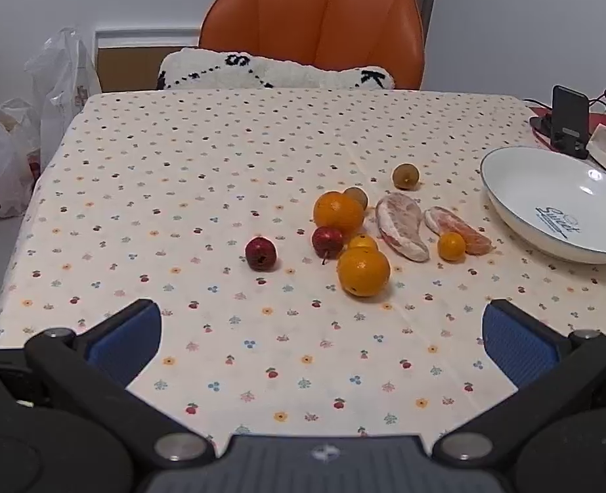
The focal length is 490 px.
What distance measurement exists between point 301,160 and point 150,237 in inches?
7.98

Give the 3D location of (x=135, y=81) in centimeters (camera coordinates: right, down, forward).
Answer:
(-64.0, -60.5, 169.9)

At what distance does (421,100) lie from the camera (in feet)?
2.38

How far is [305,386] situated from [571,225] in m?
0.35

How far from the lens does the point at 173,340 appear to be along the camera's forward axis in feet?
1.05

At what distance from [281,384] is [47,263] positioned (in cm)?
20.9

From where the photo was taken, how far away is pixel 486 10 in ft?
4.99

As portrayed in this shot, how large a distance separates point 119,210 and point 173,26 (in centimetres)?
154.1

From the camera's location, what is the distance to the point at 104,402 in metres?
0.07

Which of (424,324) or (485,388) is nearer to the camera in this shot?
(485,388)

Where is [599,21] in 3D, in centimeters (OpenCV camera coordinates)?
(81.0, -59.1, 104.9)

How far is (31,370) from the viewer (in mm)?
86

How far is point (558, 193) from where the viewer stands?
1.692ft

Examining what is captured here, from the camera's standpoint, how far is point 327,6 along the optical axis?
0.97 meters

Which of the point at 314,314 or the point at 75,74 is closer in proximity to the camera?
the point at 314,314

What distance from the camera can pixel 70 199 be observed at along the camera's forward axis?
42.8cm

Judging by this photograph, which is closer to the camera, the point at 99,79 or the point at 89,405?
the point at 89,405
